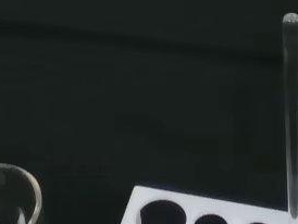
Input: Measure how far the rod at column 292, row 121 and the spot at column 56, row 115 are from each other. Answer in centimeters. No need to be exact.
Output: 31
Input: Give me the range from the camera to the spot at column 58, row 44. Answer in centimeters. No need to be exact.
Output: 66
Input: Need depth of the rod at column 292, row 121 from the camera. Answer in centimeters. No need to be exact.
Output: 33
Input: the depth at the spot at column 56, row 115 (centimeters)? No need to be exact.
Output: 60
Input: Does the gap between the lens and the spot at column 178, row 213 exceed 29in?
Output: no
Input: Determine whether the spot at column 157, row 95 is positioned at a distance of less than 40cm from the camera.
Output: no
